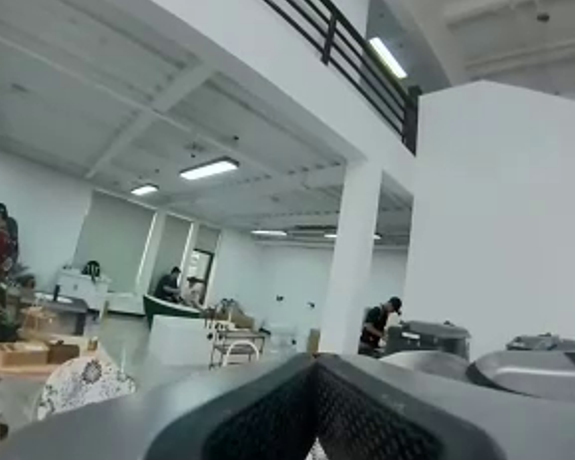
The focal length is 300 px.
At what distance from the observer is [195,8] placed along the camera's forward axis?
1.246 m

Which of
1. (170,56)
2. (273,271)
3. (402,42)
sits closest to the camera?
(170,56)

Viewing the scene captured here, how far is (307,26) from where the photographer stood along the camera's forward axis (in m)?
2.058

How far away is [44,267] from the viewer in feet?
15.199

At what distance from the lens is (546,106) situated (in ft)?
7.341

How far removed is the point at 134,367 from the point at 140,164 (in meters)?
2.924

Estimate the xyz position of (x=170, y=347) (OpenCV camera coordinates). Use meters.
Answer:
(-1.662, 1.667, 4.013)

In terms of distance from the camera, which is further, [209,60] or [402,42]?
[402,42]

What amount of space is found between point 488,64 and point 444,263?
471.9cm

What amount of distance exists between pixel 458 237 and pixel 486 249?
283 mm

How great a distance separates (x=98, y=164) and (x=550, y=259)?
570.2cm

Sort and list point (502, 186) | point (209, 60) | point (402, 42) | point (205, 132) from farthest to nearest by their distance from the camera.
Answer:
point (402, 42), point (205, 132), point (502, 186), point (209, 60)

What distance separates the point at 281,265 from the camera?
632.8 centimetres

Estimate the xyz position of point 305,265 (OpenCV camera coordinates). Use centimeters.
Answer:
(35.8, 72.6, 603.2)

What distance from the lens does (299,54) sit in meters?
1.756

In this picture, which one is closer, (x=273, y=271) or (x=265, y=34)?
(x=265, y=34)

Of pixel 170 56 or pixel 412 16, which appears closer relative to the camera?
pixel 170 56

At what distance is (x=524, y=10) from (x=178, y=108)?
545.4 cm

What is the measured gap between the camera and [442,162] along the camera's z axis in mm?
2866

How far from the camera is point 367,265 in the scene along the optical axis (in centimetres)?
232.7

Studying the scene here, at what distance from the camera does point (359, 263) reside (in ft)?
7.372

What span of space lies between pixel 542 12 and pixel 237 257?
6995 millimetres

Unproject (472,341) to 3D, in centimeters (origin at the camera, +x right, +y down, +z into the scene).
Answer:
(159.0, 99.2, 227.6)
